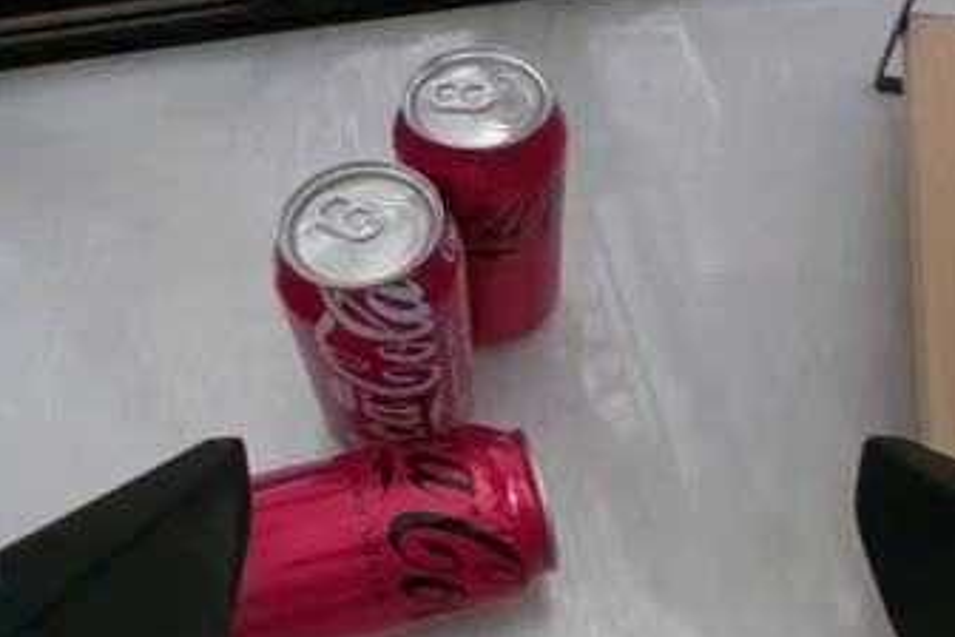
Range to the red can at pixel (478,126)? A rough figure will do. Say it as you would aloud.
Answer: thirty-two centimetres
